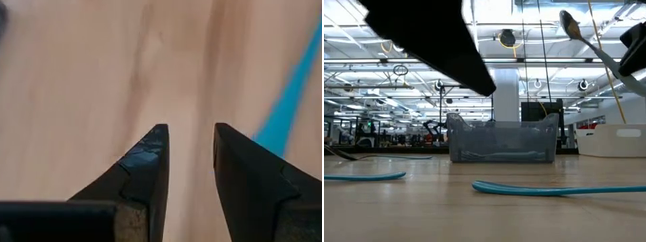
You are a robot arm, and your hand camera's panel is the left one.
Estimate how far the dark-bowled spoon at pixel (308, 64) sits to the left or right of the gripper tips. That's 8 centimetres to the right.
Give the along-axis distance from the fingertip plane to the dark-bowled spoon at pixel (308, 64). About 7 centimetres, forward only.
